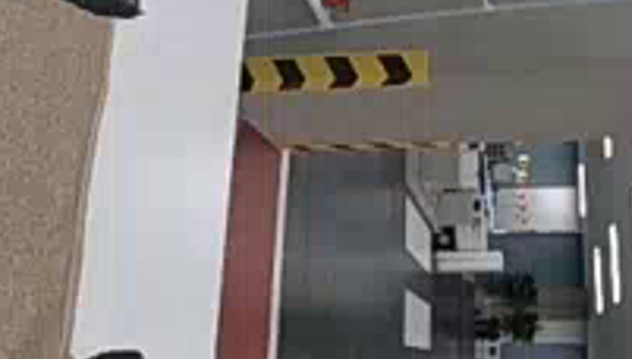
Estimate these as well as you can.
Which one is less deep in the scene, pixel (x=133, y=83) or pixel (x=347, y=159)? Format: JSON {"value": "pixel (x=133, y=83)"}
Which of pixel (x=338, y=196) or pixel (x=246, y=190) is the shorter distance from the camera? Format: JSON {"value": "pixel (x=246, y=190)"}
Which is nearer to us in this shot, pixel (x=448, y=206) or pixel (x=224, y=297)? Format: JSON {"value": "pixel (x=224, y=297)"}
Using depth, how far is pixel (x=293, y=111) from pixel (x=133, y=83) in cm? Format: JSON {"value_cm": 221}
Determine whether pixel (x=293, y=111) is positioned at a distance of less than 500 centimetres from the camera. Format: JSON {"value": true}
